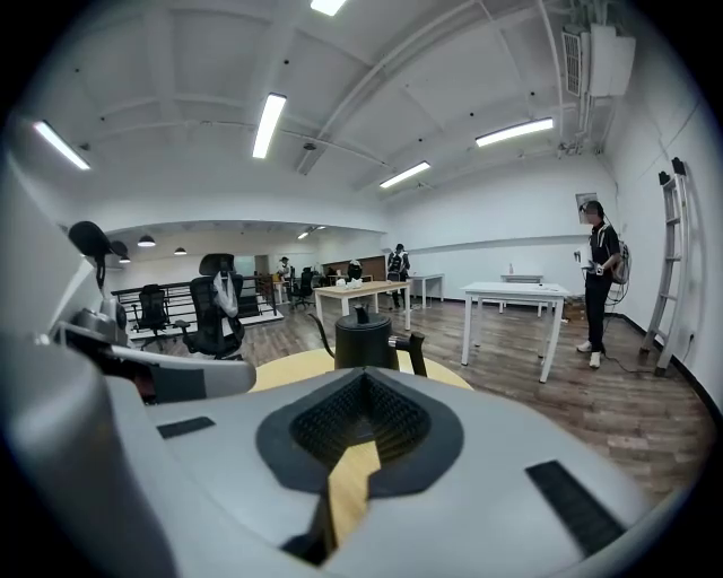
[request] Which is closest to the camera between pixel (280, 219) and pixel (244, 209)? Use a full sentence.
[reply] Comparing pixel (280, 219) and pixel (244, 209), the smaller distance from the camera belongs to pixel (244, 209).
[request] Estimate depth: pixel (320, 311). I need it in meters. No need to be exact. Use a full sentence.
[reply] Relative to the camera, pixel (320, 311) sits at a depth of 2.6m.
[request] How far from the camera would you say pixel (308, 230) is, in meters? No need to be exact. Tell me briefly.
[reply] Pixel (308, 230) is at a depth of 6.1m.
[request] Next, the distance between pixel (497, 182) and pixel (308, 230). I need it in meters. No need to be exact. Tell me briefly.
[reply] The straight-line distance between pixel (497, 182) and pixel (308, 230) is 6.0m.
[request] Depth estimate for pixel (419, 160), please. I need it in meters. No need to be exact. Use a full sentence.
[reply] The distance between the camera and pixel (419, 160) comes out to 3.4m.
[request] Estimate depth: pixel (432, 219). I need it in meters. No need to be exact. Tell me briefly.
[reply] The camera is separated from pixel (432, 219) by 4.4m.
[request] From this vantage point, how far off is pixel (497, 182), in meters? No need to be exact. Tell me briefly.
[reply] Measured from the camera, pixel (497, 182) is 3.0m away.
